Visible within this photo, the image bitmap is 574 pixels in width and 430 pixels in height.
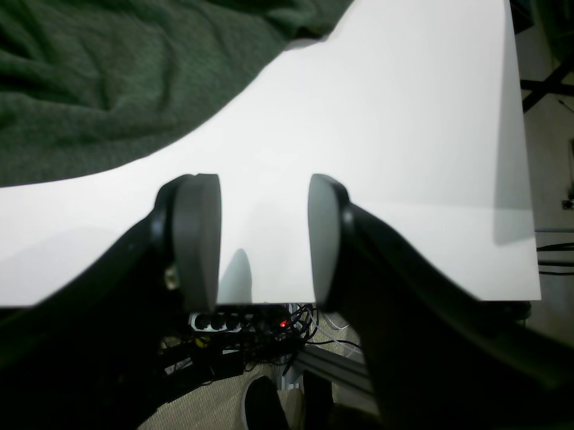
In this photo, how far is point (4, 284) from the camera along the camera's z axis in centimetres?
12.1

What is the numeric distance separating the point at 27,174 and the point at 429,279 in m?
0.149

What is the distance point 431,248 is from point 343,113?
0.120 metres

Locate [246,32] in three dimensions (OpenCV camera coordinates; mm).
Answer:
(-23, -104, 186)

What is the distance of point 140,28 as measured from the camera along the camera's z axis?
0.510 feet

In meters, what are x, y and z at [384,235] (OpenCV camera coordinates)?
(0.023, 0.005, 0.080)

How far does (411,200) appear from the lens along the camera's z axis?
24.5cm

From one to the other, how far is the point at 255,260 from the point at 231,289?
2.0 centimetres

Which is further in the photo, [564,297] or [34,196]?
[564,297]

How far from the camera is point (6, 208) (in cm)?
12.4

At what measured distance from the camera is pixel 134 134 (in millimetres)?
144

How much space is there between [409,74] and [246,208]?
181 millimetres

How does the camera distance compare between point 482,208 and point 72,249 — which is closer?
point 72,249

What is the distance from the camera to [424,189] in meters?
0.253

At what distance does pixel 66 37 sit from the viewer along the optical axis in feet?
0.440

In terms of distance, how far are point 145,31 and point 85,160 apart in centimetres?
7.0

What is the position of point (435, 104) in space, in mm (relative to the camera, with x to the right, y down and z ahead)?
(123, -91, 275)

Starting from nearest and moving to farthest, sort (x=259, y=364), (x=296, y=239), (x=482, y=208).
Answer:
(x=296, y=239), (x=482, y=208), (x=259, y=364)

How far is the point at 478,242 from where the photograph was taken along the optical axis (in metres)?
0.278

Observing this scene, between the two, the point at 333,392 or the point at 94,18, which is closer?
the point at 94,18

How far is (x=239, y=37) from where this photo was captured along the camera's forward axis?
0.601 feet

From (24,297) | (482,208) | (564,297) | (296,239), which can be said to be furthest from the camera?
(564,297)

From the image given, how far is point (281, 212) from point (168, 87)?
8.7cm
